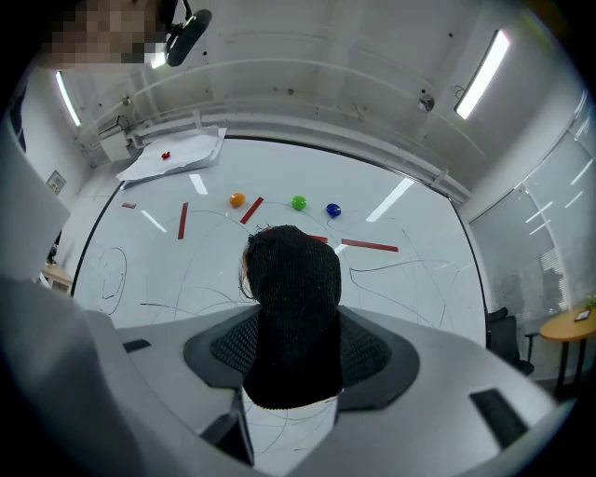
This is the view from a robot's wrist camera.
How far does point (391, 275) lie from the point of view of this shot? 22.5 cm
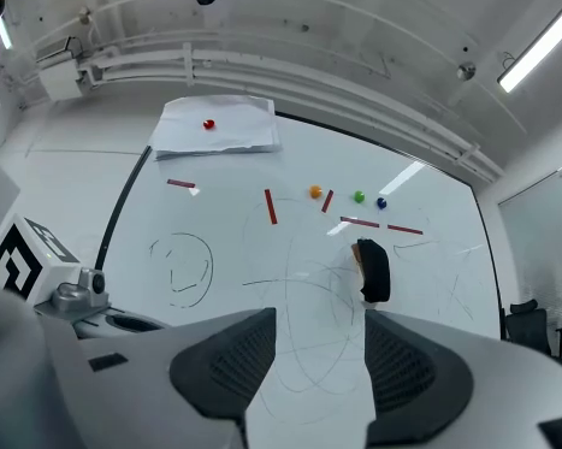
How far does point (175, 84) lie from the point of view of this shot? 141.8 cm
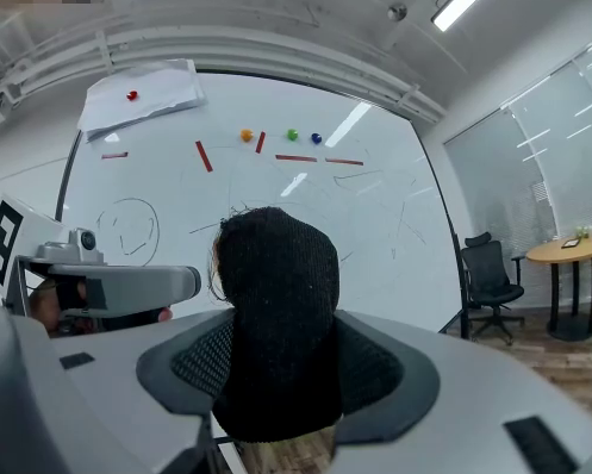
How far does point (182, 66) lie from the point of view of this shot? 31.2 cm
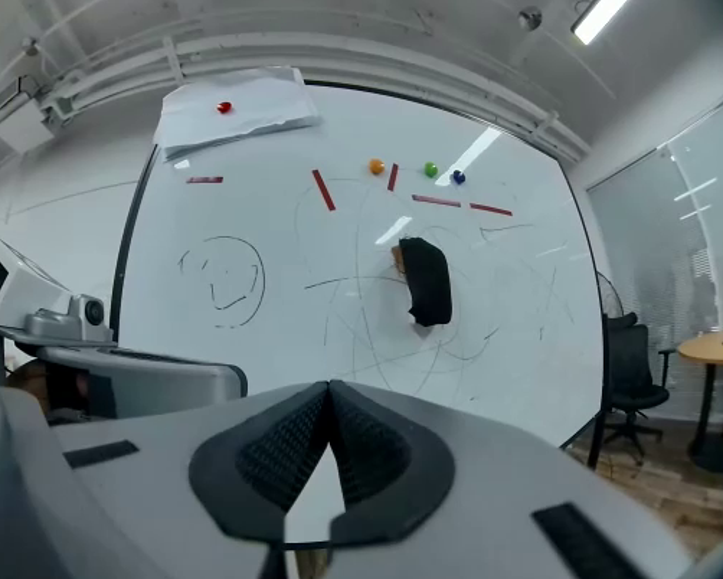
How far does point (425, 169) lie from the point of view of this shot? 38.0 cm
